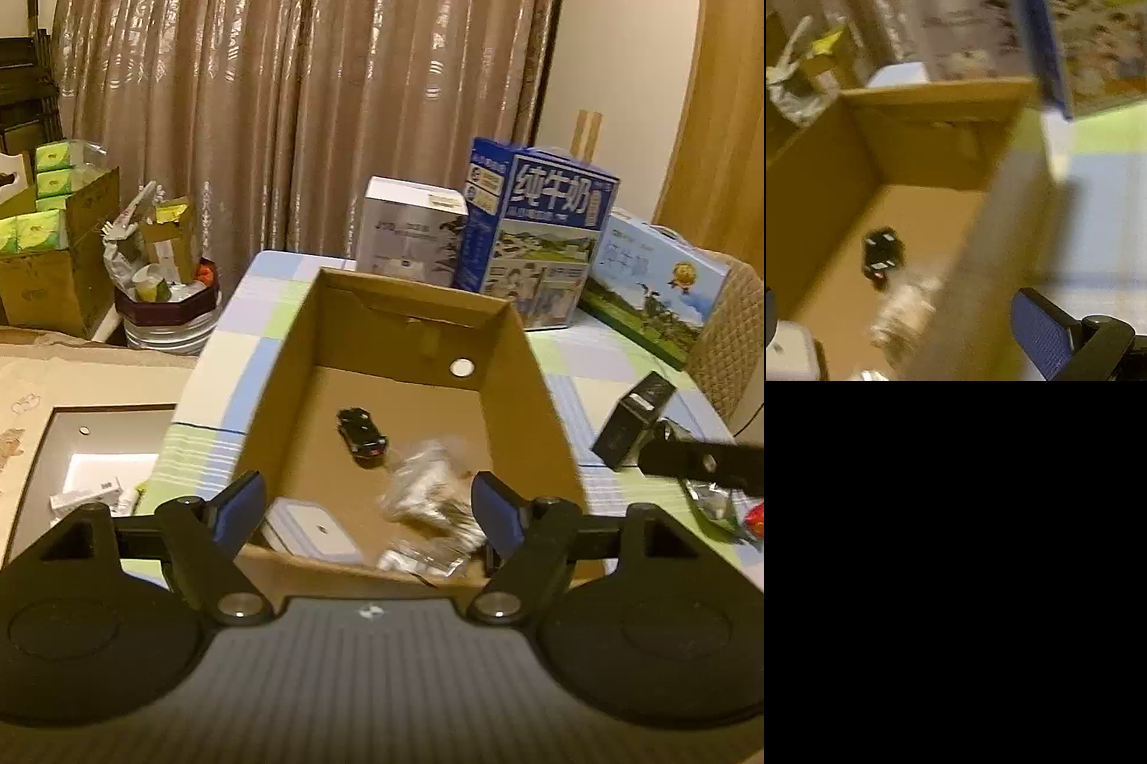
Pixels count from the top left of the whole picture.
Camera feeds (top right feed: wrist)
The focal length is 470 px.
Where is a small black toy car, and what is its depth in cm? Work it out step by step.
Location: (883, 254)
Edge pixels: (861, 259), (904, 259)
Apparent size = 904 − 861 = 43 px
Real size ≈ 4.0 cm
Depth = focal length × real size ÷ apparent size = 470 × 4.0 ÷ 43 = 43.7 cm
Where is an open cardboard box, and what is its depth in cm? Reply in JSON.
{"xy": [996, 201], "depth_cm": 29.7}
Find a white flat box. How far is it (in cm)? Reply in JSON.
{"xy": [786, 355], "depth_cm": 35.2}
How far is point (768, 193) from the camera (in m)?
0.41
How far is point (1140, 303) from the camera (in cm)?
32.3
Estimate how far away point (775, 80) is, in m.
1.21
